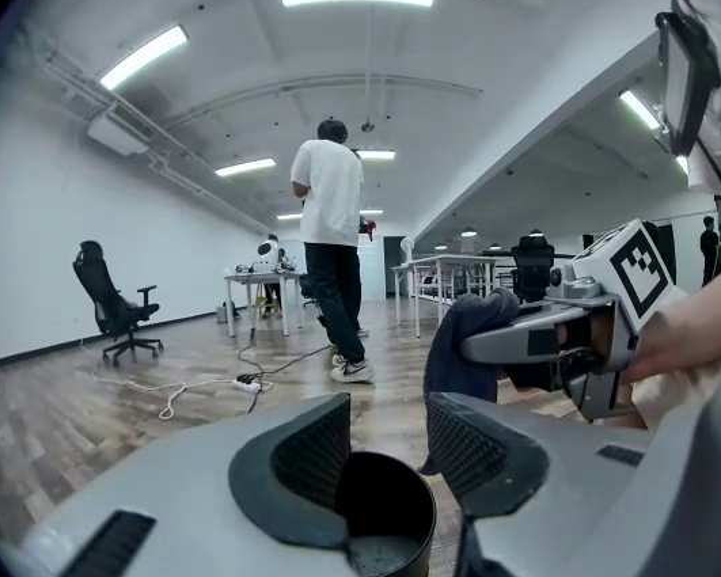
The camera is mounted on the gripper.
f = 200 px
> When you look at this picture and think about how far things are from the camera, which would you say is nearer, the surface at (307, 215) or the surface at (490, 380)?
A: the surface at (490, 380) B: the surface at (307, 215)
A: the surface at (490, 380)
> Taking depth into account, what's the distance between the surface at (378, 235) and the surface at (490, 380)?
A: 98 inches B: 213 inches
B: 213 inches
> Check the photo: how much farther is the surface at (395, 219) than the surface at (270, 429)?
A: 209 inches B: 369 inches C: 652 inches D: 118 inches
A: 209 inches
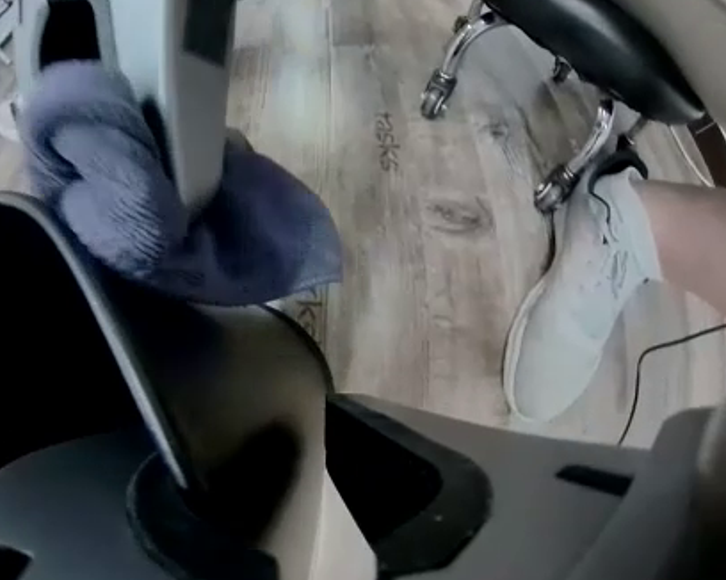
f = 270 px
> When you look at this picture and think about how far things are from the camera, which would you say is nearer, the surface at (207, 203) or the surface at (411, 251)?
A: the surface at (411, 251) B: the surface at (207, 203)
B: the surface at (207, 203)
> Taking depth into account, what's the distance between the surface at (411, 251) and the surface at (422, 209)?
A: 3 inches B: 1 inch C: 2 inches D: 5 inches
C: 2 inches
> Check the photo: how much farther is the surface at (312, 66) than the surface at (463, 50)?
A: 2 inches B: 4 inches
B: 4 inches
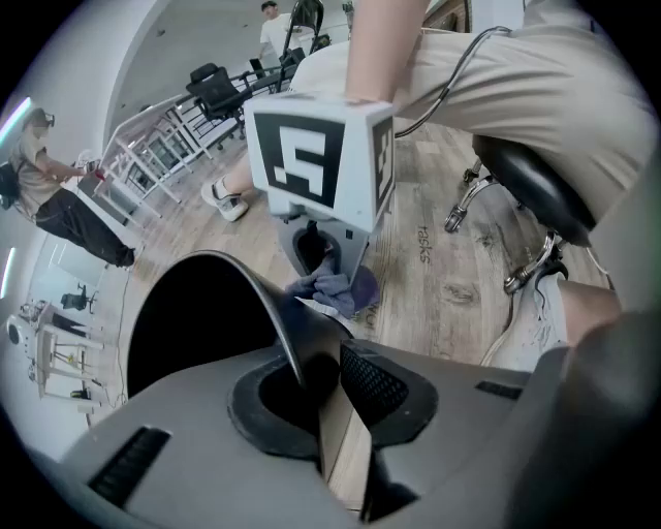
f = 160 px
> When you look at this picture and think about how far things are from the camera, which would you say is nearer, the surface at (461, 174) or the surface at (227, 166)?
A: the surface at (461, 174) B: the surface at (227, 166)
A: the surface at (461, 174)
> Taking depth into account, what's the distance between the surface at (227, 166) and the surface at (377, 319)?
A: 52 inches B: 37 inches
A: 52 inches
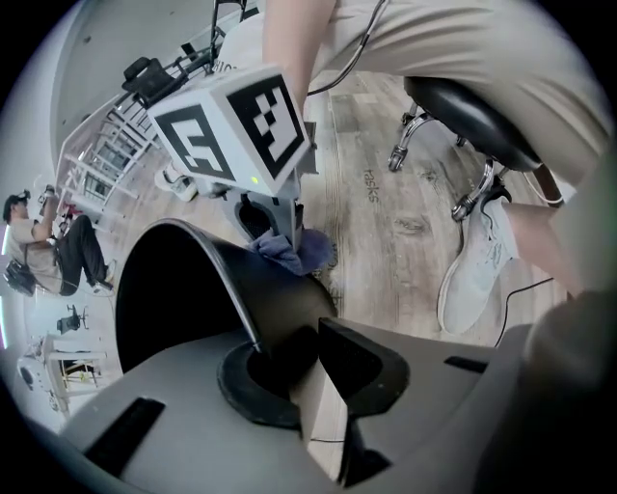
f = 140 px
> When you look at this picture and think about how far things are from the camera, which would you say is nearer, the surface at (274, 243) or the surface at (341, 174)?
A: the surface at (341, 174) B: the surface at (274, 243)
B: the surface at (274, 243)
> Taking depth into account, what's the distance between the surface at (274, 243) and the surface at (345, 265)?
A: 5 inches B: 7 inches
B: 7 inches
